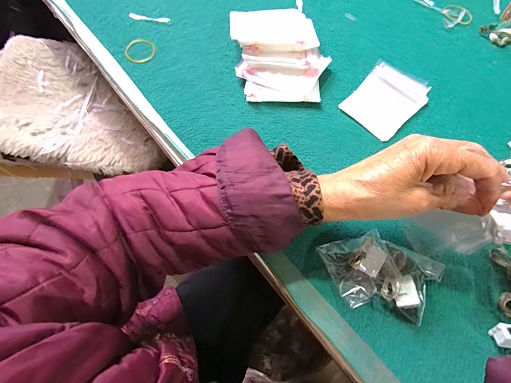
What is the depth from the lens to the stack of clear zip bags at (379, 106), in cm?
36.9
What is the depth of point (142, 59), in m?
0.40
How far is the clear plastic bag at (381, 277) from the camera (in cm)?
26.8
